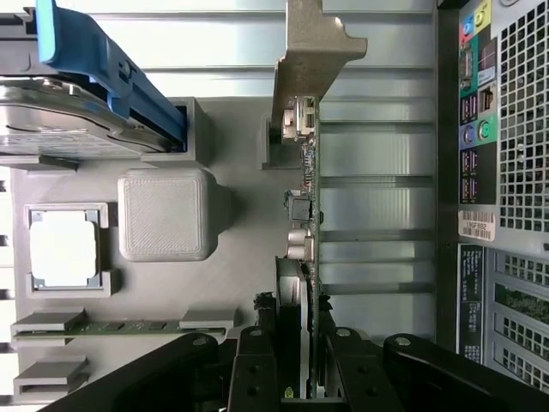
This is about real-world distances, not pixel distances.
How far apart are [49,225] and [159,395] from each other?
186 millimetres

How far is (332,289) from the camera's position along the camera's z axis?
0.25 metres

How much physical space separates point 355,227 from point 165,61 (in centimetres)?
18.4

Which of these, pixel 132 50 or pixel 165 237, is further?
pixel 132 50

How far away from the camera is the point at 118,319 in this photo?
24.1 cm

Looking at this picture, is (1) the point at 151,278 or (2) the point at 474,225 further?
(1) the point at 151,278

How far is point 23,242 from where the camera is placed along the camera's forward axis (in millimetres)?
236

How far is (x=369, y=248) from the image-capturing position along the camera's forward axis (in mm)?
248

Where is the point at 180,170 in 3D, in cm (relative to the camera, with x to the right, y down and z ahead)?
(-2.8, -1.2, 10.3)

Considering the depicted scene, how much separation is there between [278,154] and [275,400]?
0.18 metres

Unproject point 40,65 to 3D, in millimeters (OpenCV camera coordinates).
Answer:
(-63, -39, 90)

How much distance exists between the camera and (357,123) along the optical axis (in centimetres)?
24.5

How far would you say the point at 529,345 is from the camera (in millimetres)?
198

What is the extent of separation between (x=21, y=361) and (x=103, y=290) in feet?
0.28

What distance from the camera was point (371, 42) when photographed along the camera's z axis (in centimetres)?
24.2

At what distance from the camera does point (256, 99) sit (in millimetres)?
241

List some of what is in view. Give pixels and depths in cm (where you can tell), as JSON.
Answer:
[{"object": "grey fixture", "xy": [232, 232], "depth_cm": 24.2}, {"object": "silver bracket", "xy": [310, 51], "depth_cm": 10.0}, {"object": "gpu", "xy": [310, 197]}]

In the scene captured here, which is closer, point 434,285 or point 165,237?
point 165,237
